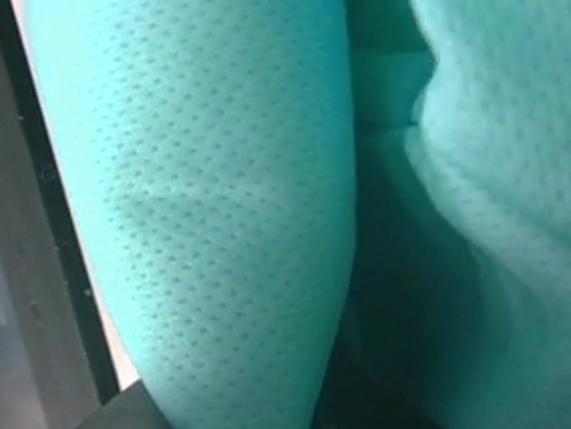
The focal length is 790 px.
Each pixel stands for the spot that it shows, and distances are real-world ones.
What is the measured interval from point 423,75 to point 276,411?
53mm

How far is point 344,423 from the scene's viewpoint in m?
0.085

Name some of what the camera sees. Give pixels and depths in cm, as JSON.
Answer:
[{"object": "fabric", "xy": [204, 127], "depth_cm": 9.5}]

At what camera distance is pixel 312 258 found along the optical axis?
0.317 feet

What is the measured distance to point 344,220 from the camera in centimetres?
10.2

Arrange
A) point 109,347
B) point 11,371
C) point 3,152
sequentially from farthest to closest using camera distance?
point 11,371 → point 3,152 → point 109,347

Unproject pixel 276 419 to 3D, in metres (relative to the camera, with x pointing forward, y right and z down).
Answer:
(0.092, -0.001, 0.024)

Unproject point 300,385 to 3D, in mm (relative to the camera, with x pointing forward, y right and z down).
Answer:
(95, 2, 21)

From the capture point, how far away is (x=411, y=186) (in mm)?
112

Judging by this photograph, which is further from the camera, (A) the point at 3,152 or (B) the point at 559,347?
(A) the point at 3,152

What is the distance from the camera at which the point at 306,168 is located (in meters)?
0.097

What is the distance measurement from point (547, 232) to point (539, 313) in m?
0.012

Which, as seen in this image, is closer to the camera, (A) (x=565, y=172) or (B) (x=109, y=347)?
(A) (x=565, y=172)

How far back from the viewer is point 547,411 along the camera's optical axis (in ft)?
0.343

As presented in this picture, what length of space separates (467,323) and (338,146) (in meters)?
0.034

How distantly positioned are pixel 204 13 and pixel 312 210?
0.090ft

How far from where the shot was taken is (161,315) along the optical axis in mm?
94

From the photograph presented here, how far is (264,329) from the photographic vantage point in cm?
9.1
